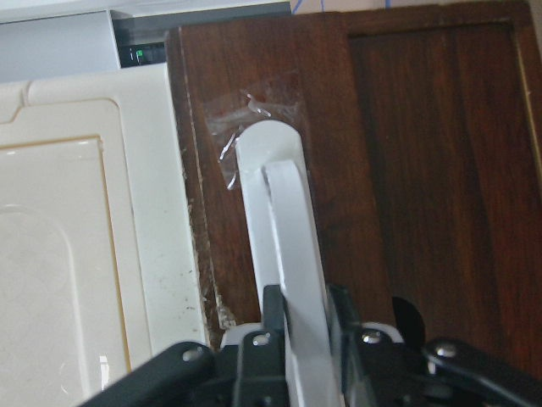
### how far away is the point at (8, 378) from the point at (235, 217)
[inches] Use a full sentence.
The segment joining the point at (235, 217) and the point at (8, 378) has a length of 5.0 in.

### Camera distance of the point at (235, 217), in inches? Use a full sentence.
The point at (235, 217) lies at roughly 7.3 in from the camera.

### Next: depth of the point at (381, 147) minus depth of the point at (320, 374). [inches] Use a full sentence.
The range offset of the point at (381, 147) beyond the point at (320, 374) is 1.9 in.

### Estimate the real-world distance between the point at (207, 123) and the point at (495, 41). [inches] Use a full sentence.
The real-world distance between the point at (207, 123) and the point at (495, 41) is approximately 6.1 in.

